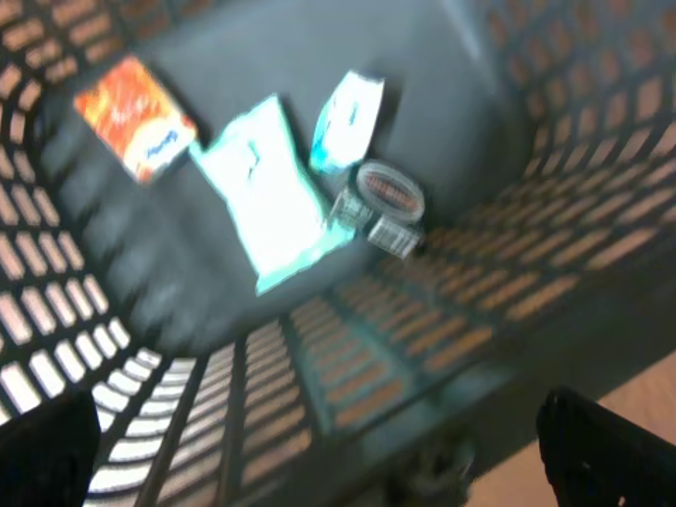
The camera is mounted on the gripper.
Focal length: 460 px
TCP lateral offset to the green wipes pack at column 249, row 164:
left by 4.6 cm
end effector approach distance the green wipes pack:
24.6 cm
